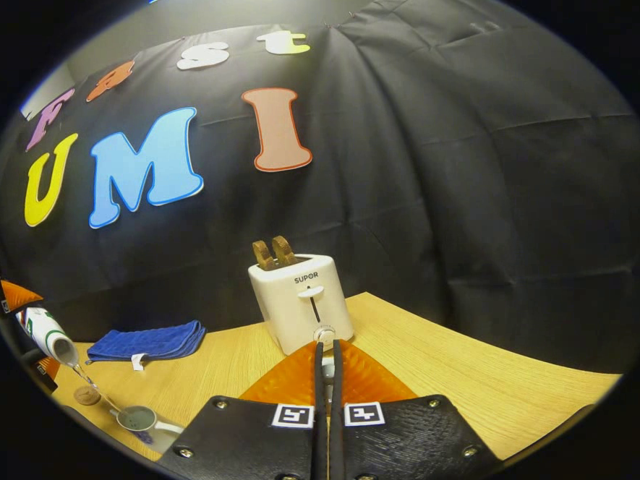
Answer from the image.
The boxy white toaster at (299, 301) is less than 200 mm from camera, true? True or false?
False
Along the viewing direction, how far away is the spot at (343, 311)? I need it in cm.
32 cm
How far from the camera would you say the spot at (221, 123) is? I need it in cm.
49 cm
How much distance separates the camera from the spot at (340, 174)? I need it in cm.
60 cm
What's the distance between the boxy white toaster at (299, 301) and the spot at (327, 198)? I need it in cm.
37 cm
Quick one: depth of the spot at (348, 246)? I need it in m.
0.61 m
